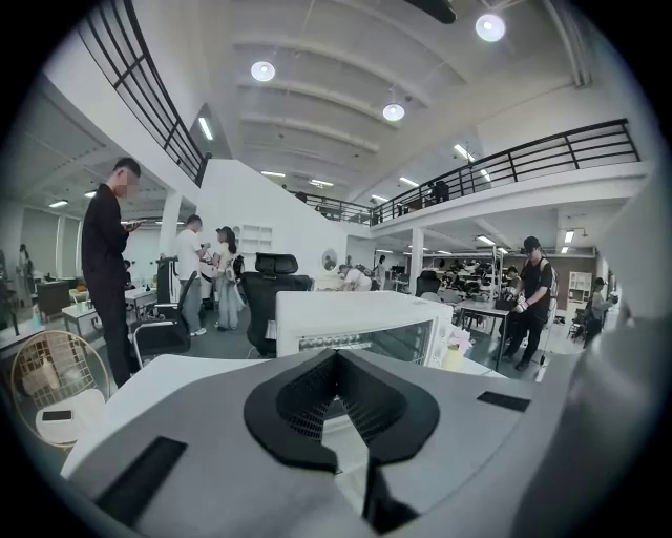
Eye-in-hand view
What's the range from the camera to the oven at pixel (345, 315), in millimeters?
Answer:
Estimated at 284 millimeters.
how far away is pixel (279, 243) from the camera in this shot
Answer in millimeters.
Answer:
It's roughly 3735 millimeters from the lens.
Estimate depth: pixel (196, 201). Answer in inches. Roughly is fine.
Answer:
Looks like 117 inches.
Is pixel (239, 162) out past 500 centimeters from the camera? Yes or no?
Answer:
no
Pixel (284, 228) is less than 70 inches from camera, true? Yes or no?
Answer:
no
